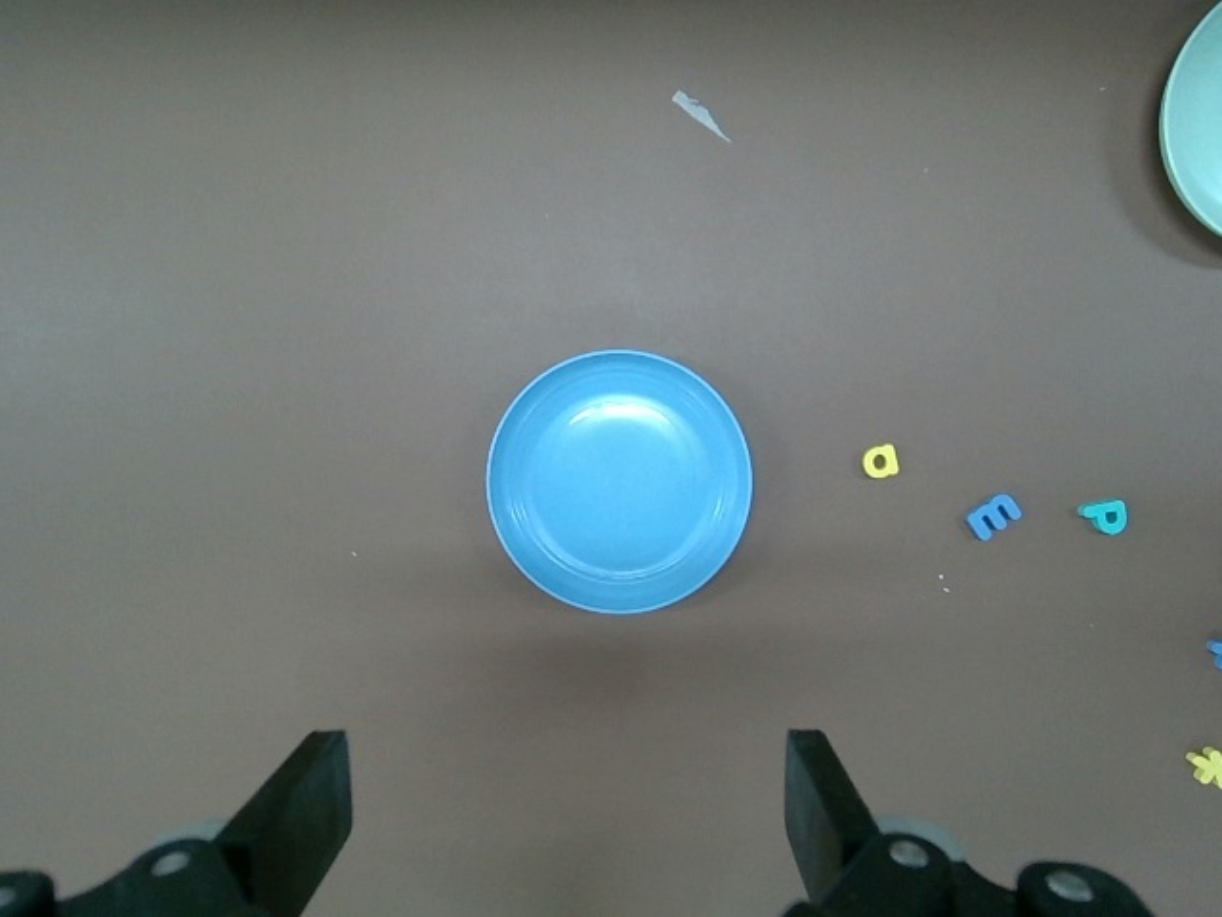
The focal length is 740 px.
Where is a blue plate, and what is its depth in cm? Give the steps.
Location: (617, 459)
Edge pixels: (487, 481), (751, 481)
Size in the image = 751 − 487 = 264 px
Actual size ≈ 19.7 cm
Distance from the camera = focal length × actual size ÷ size in the image = 740 × 19.7 ÷ 264 = 55.2 cm
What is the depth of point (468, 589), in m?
0.587
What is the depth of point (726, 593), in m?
0.581
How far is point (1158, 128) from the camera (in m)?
0.538
